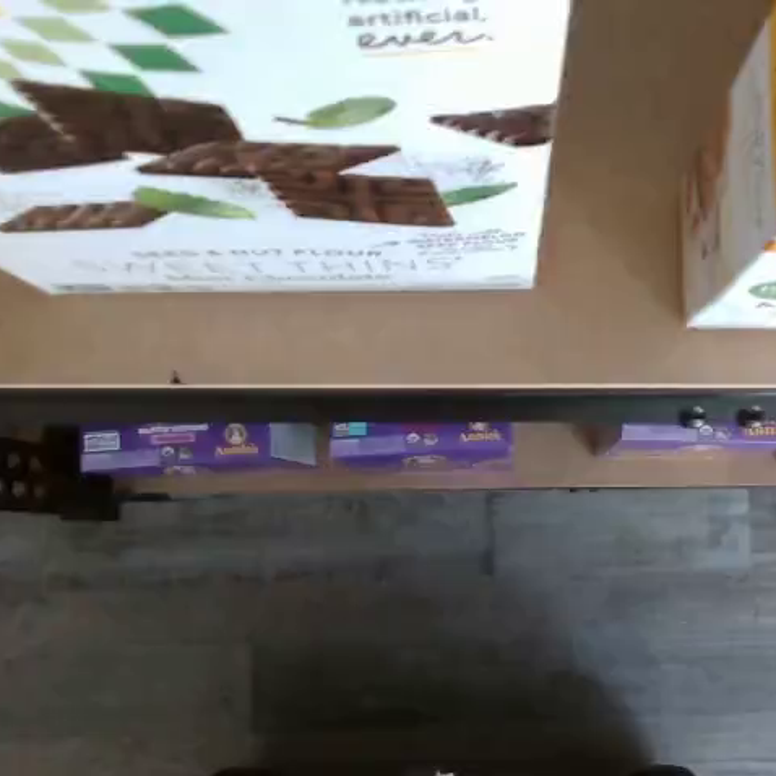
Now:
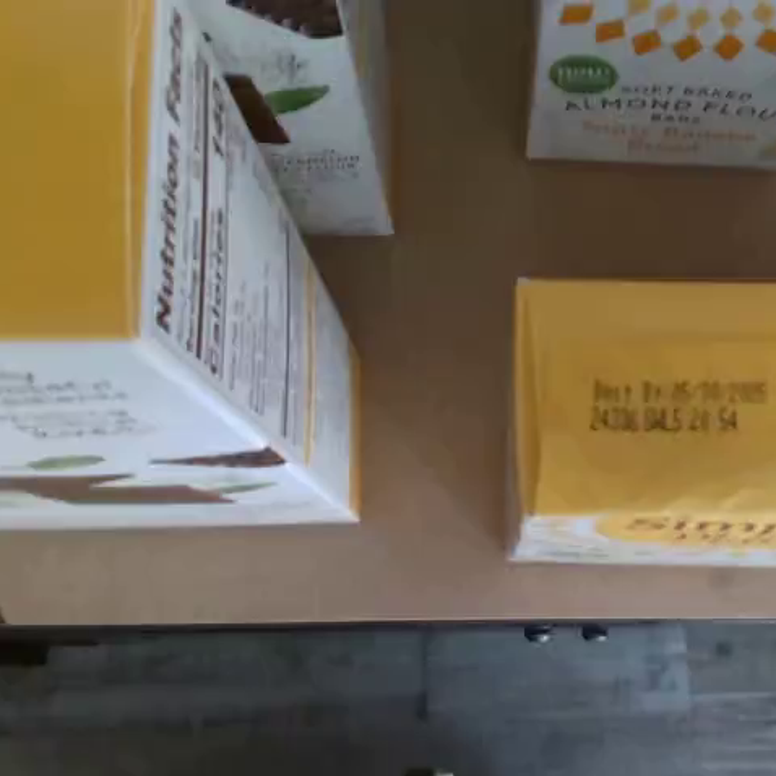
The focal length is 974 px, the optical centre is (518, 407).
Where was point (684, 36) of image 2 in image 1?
out of view
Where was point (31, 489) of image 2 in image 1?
[277, 177]
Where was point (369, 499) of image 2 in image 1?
[542, 264]
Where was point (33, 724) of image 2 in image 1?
[108, 578]
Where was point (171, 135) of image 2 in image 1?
out of view
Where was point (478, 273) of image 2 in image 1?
[650, 28]
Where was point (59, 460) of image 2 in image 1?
[349, 105]
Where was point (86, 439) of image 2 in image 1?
[407, 53]
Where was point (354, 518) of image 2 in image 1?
[534, 278]
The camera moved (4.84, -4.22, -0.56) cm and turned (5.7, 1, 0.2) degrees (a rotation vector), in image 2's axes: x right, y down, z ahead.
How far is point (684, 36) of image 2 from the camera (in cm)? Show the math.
Match in image 1: out of view, so can't triangulate
Estimated depth ≈ 25.8 cm
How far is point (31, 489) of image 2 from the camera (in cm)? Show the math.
Match in image 1: (277, 177)
Lens distortion: small
With the camera's turn undone = (277, 177) rotated by (-5.7, -1, -0.2) degrees = (263, 277)
Shift in x = 263 − 31 = 232 px
Pixels from centre = 263 − 518 = -255 px
Depth = (focal length × move right − pixels from centre × move ahead) ÷ shift = (974 × 4.84 − (-255) × (-0.56)) ÷ 232 = (4714.16 − 142.8) ÷ 232 = 4571.36 ÷ 232 = 19.7 cm
